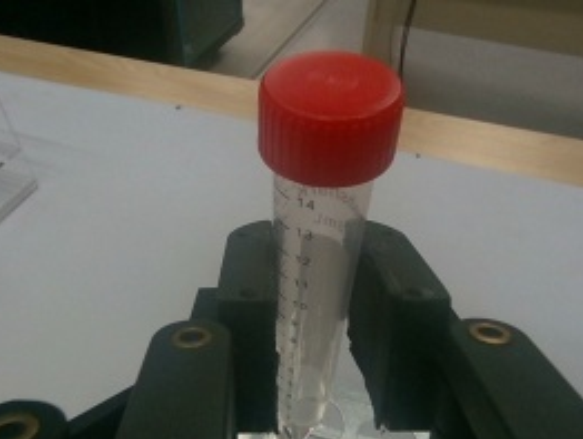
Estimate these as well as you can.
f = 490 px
To grasp the red cap near <332, 96>, the gripper must open about 1.8 cm.
From the viewpoint of this photo, the red cap near <332, 96> is 6.1 cm away.
